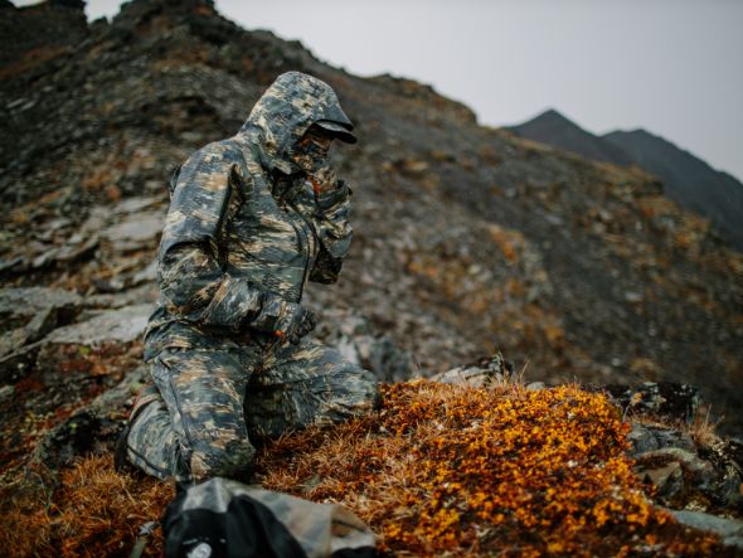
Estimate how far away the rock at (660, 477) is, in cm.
261.9
